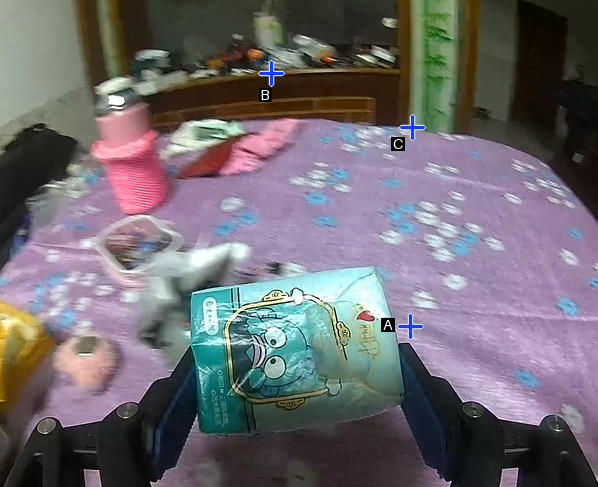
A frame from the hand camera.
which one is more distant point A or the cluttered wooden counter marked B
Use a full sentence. Measured from the camera, the farther of point A and the cluttered wooden counter marked B is the cluttered wooden counter marked B.
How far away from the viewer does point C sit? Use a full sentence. The photo places point C at a depth of 1.088 m.
